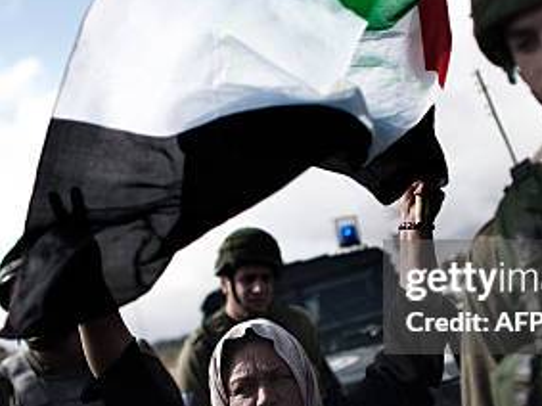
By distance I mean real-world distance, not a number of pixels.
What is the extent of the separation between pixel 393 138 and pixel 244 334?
95 cm

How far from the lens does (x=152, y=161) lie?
2037mm

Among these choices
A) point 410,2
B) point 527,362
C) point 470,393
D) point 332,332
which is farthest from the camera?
point 332,332

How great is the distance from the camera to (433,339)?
2540 millimetres

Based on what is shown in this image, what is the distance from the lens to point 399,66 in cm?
237

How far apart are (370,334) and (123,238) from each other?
583 centimetres

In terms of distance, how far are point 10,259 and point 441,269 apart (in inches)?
43.3

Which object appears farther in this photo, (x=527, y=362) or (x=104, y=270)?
(x=104, y=270)

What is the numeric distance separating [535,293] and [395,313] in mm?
933

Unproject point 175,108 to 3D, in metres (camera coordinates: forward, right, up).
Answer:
(2.07, -0.25, 0.25)

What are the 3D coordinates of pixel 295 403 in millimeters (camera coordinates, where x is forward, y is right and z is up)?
(2681, 82, -658)

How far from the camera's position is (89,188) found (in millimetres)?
1987

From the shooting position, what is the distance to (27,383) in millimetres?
4329

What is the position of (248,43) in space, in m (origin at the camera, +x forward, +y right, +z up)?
(2.10, -0.06, 0.42)

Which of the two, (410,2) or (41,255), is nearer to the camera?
(41,255)

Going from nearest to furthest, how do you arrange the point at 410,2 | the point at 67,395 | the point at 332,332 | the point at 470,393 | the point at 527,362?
the point at 527,362 < the point at 470,393 < the point at 410,2 < the point at 67,395 < the point at 332,332

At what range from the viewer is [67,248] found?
1909 millimetres

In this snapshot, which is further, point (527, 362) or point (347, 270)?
point (347, 270)

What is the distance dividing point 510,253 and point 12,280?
3.96 ft

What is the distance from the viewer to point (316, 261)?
319 inches

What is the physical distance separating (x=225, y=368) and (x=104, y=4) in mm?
1344

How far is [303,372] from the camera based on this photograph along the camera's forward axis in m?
2.74

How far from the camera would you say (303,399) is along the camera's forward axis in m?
2.70
